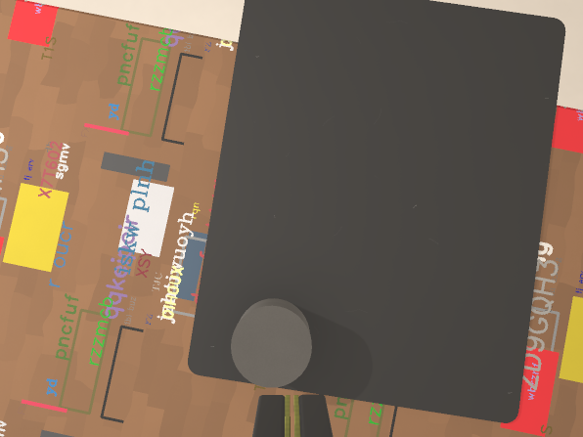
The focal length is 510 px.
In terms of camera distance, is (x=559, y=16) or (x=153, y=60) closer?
(x=153, y=60)

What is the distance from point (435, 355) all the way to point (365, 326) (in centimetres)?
4.7

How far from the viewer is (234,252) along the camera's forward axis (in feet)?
1.048

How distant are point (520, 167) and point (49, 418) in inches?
13.06

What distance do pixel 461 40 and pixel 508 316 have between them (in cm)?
17.5

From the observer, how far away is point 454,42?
0.323 metres

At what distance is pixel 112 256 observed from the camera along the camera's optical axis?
32.1cm

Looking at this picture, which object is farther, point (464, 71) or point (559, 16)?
point (559, 16)

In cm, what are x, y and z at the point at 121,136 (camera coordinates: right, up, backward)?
(-10.8, 5.2, -32.3)

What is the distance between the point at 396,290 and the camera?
31.9 centimetres

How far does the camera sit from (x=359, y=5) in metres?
0.324

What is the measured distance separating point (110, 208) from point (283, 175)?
0.111m

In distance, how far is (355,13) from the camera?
32.4cm

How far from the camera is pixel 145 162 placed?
322mm

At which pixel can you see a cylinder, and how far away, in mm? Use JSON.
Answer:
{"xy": [271, 343], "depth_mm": 287}

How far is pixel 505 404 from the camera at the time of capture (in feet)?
1.041

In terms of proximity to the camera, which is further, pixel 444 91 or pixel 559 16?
pixel 559 16

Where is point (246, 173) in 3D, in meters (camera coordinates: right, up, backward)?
(-0.029, 0.028, -0.321)
